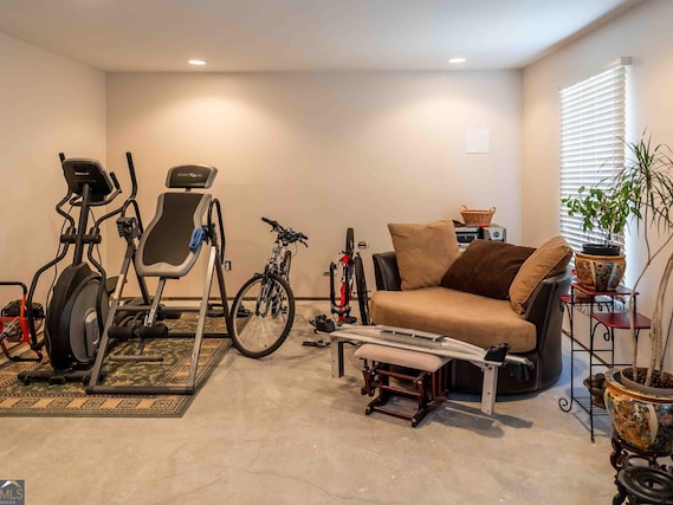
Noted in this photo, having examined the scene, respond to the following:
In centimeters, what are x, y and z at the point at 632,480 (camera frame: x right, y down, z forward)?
(102, 79, 183)

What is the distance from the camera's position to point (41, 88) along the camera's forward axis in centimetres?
438

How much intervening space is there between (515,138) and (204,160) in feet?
10.8

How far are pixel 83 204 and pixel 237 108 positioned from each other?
7.73ft

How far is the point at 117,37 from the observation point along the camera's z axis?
4.00m

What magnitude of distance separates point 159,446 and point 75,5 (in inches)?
105

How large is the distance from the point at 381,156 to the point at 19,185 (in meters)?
3.37

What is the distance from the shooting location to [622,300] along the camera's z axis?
3036 millimetres

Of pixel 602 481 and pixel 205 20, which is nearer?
pixel 602 481

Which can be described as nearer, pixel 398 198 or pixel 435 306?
pixel 435 306

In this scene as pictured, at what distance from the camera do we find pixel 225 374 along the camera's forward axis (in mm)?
3575

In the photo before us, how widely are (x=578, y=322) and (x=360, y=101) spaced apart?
3031mm

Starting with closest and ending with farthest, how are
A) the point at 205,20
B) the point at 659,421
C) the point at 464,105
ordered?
the point at 659,421, the point at 205,20, the point at 464,105

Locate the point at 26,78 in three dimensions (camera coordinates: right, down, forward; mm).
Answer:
(-2490, -1397, 4173)

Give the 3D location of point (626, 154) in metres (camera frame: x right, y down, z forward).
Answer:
(1.87, -0.63, 3.41)

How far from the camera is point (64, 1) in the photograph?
3.16m

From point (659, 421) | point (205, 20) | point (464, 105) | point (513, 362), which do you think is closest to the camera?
point (659, 421)

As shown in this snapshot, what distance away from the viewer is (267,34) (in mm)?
3972

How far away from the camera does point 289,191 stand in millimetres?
5641

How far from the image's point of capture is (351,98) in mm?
5523

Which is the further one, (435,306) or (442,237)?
(442,237)

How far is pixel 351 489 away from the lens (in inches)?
88.5

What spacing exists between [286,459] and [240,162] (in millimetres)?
3757
